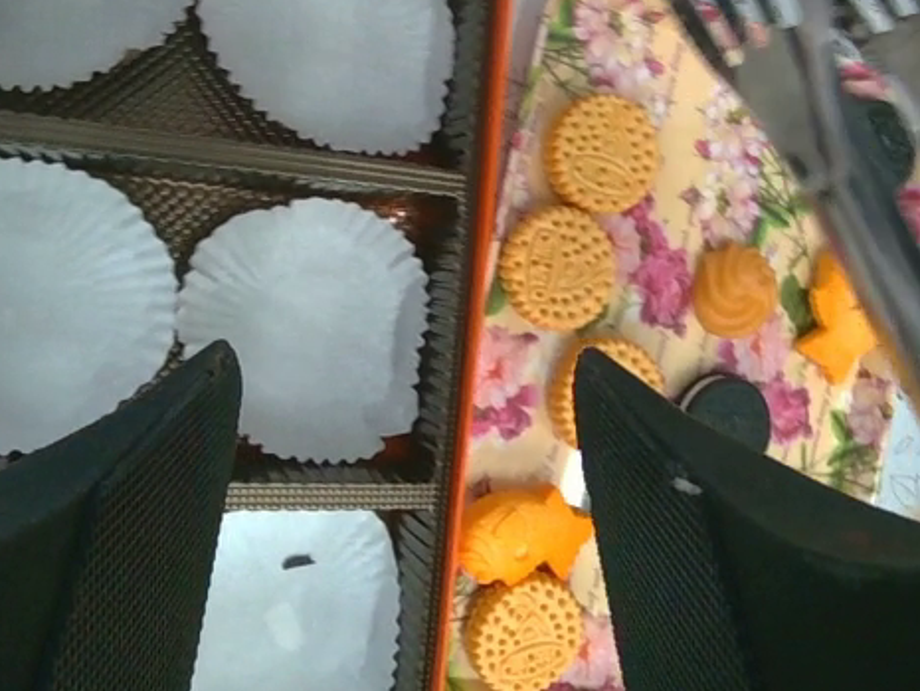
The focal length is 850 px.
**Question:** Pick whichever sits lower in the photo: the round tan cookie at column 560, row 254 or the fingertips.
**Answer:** the fingertips

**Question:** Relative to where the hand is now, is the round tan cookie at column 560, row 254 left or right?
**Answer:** right

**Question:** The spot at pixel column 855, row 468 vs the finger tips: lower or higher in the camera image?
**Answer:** lower

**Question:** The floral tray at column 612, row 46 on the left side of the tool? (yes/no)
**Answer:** no

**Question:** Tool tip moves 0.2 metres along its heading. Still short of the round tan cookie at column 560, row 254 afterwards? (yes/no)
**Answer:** no

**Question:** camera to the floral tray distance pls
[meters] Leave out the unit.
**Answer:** 0.349

